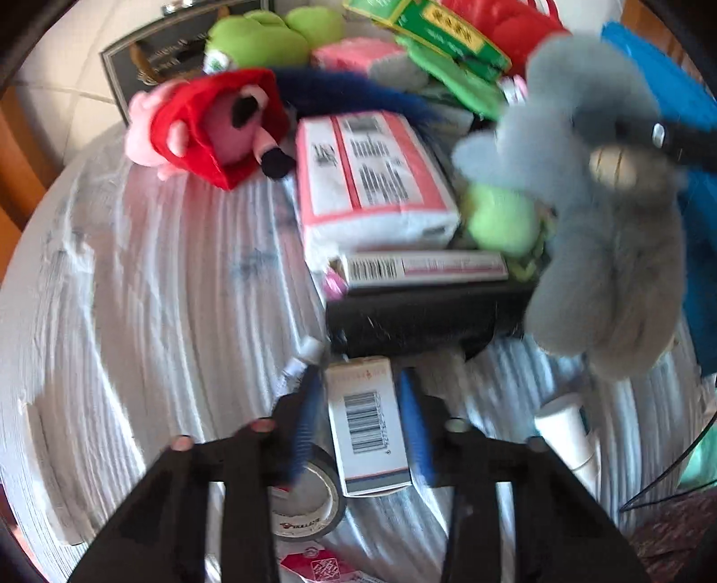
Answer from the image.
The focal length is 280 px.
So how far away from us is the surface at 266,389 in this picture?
5.4 inches.
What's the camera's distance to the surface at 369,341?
5.0 inches.
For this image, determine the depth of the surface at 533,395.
5.6 inches.
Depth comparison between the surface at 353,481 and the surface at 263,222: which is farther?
The surface at 263,222.
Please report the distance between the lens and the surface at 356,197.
5.4 inches.
